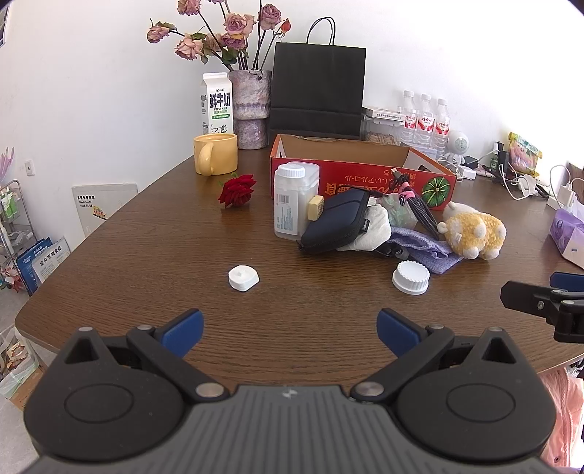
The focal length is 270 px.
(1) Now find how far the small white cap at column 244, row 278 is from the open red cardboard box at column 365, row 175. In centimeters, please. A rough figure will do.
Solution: My estimate is 27 cm.
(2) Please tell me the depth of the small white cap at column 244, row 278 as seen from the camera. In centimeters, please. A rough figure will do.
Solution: Roughly 26 cm.
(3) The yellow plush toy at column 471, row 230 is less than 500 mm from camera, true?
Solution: Yes.
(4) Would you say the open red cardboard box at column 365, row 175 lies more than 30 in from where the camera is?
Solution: No.
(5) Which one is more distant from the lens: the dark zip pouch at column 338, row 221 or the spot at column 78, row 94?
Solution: The spot at column 78, row 94 is the farther one.
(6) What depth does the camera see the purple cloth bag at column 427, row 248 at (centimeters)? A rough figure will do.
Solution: 27 cm.
